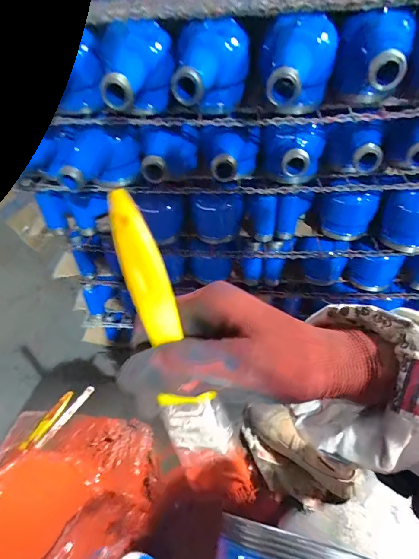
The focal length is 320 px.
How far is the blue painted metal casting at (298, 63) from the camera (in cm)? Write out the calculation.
Endpoints: (298, 12), (298, 114)
Actual size ≈ 10.6 cm
Size in pixels = 114 - 12 = 102 px
Depth = focal length * actual size / size in pixels = 320 * 10.6 / 102 = 33.3 cm
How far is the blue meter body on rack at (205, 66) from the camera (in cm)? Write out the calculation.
Endpoints: (211, 18), (211, 115)
Actual size ≈ 10.2 cm
Size in pixels = 115 - 18 = 97 px
Depth = focal length * actual size / size in pixels = 320 * 10.2 / 97 = 33.6 cm
